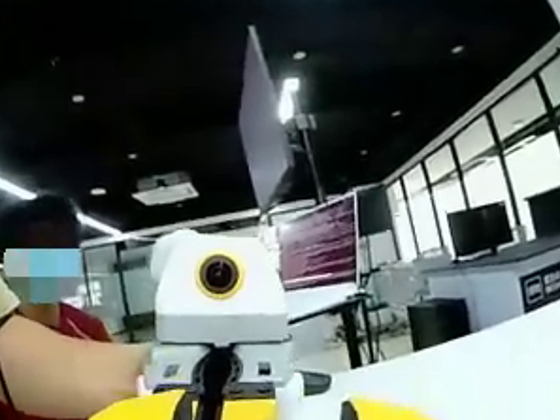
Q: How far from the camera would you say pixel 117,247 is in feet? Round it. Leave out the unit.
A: 15
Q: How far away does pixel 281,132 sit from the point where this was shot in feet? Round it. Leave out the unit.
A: 3
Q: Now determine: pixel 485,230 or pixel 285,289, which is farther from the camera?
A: pixel 485,230
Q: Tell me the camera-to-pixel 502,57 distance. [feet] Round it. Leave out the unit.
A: 11
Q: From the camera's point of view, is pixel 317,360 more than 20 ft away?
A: No.
